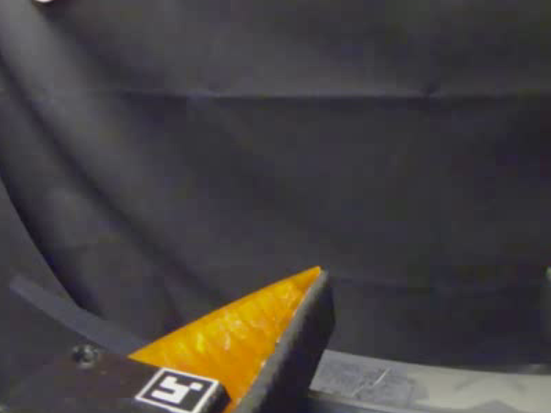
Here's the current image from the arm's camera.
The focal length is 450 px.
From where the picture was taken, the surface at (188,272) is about 76.5 cm away.
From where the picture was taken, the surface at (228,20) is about 44.8 cm away.
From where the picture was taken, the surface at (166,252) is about 75.8 cm away.
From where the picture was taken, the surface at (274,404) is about 10.1 cm away.
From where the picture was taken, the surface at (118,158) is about 67.7 cm away.
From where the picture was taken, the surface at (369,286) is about 57.7 cm away.
